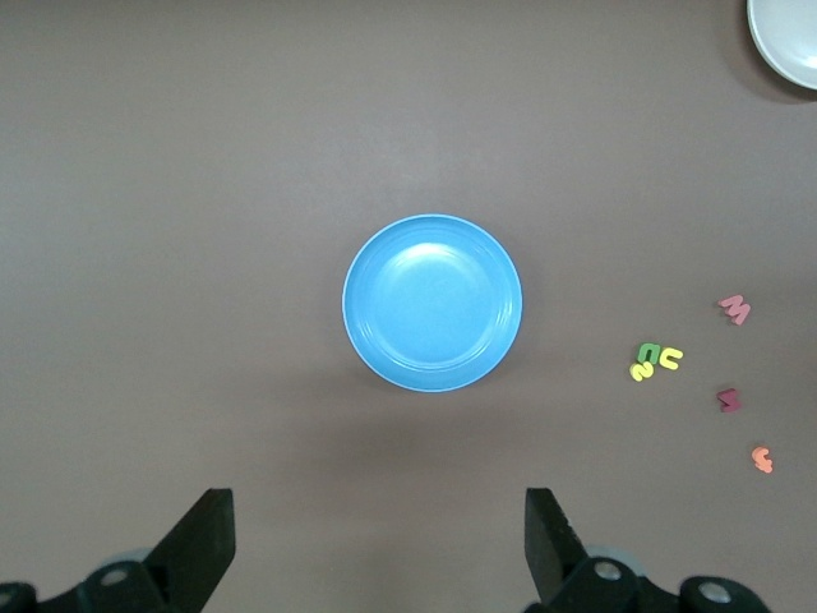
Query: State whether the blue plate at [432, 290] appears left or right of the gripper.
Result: right
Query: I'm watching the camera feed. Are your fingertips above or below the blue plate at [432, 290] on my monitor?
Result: below
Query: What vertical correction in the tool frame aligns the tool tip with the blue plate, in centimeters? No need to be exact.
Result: up by 5 cm
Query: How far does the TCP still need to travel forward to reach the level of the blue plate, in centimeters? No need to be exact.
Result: 41 cm
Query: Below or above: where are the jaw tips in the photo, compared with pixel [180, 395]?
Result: below
